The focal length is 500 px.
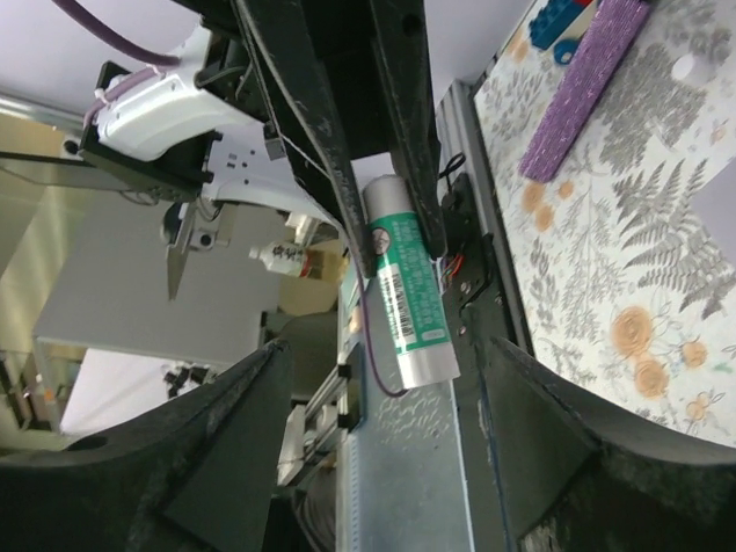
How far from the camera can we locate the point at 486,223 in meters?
0.632

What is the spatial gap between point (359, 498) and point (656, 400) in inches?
23.92

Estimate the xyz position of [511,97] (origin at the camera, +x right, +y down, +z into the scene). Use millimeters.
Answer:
(187, -231, 644)

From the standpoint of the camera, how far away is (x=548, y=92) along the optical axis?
22.31 inches

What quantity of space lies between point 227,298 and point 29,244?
194.9cm

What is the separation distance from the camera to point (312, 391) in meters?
1.726

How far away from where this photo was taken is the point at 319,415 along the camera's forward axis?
1.168 m

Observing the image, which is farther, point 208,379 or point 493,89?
point 208,379

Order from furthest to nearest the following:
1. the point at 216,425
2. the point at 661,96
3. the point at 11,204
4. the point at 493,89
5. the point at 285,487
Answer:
1. the point at 11,204
2. the point at 285,487
3. the point at 493,89
4. the point at 661,96
5. the point at 216,425

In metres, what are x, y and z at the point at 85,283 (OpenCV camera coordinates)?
(-1.376, 0.038, 2.497)

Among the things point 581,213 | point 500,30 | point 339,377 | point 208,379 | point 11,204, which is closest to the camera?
point 581,213

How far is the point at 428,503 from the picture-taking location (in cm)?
62.7

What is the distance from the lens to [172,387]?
3263mm

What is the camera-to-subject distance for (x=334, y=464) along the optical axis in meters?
1.064

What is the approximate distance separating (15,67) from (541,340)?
35.12 inches

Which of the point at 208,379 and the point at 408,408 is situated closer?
the point at 408,408

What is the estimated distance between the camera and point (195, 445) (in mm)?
75

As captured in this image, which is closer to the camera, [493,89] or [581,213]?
[581,213]

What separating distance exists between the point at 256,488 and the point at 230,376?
0.024 meters

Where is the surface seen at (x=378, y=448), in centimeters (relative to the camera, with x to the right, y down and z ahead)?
(1.8, 28.1, 81.5)

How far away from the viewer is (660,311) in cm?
36.9

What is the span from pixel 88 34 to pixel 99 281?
2.005 m

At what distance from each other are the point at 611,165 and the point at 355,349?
2.169 ft
